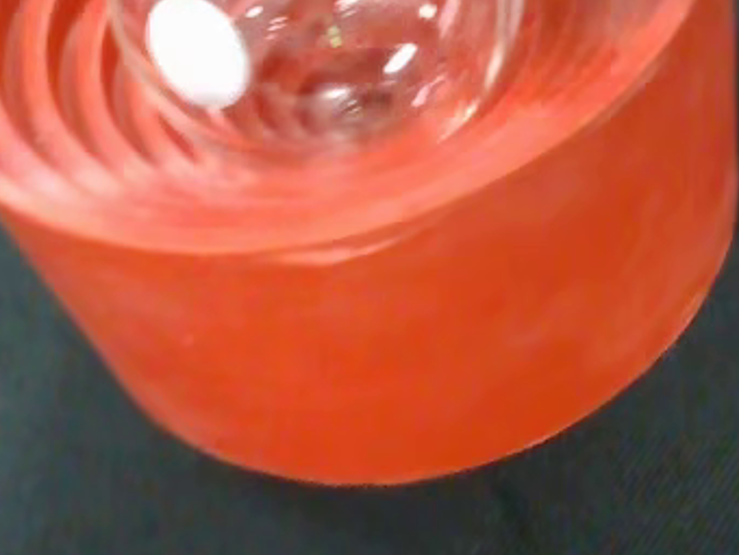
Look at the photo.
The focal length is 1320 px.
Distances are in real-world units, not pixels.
Input: Please estimate how far pixel (59, 20) lies from pixel (650, 290). A rough figure will do.
Output: 78 mm.
Input: For this image, determine the depth of pixel (607, 170). A rough figure will do.
Output: 128 mm.
Input: distance from camera to pixel (650, 290)? A rough figure will do.
Output: 148 mm.
Input: Would you say pixel (103, 336) or pixel (48, 353) is farther from the camera?
Output: Pixel (48, 353).
Input: What depth does the camera see pixel (59, 20) at? A rough figure will do.
Output: 161 mm.
